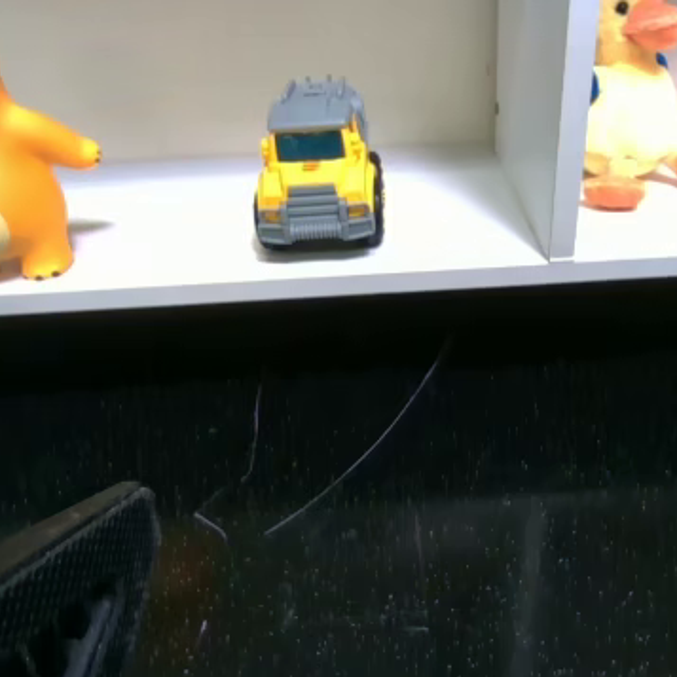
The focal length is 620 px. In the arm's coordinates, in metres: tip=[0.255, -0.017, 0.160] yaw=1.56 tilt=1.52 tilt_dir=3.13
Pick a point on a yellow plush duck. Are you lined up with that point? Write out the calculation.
Yellow plush duck: at (638, 141)
Going straight down, the gripper lands: below the image
Offset right in the image ~ 0.114 m
Offset up in the image ~ 0.313 m
Image right, in the arm's axes = (cos(yaw), sin(yaw)) = (cos(1.56), sin(1.56)) = (0.011, 1.000)
Image up, in the arm's axes = (-sin(yaw), cos(yaw)) = (-1.000, 0.011)
Move = offset right * image right + offset up * image up = 0.114 * (0.011, 1.000) + 0.313 * (-1.000, 0.011) = (-0.312, 0.117) m
Goal = tip + move = (0.255, -0.017) + (-0.312, 0.117) = (-0.057, 0.100) m
Length of the move = sqrt((-0.312)**2 + 0.117**2) = 0.333 m
Lined up (within 0.02 m)? 0.333 >= 0.02, so no
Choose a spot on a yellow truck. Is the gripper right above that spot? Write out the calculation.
Yellow truck: at (321, 173)
Going straight down, the gripper lands: below the image
Offset right in the image ~ -0.056 m
Offset up in the image ~ 0.218 m
Image right, in the arm's axes = (cos(yaw), sin(yaw)) = (cos(1.56), sin(1.56)) = (0.011, 1.000)
Image up, in the arm's axes = (-sin(yaw), cos(yaw)) = (-1.000, 0.011)
Move = offset right * image right + offset up * image up = -0.056 * (0.011, 1.000) + 0.218 * (-1.000, 0.011) = (-0.219, -0.054) m
Goal = tip + move = (0.255, -0.017) + (-0.219, -0.054) = (0.036, -0.071) m
Length of the move = sqrt((-0.219)**2 + (-0.054)**2) = 0.226 m
Lined up (within 0.02 m)? 0.226 >= 0.02, so no
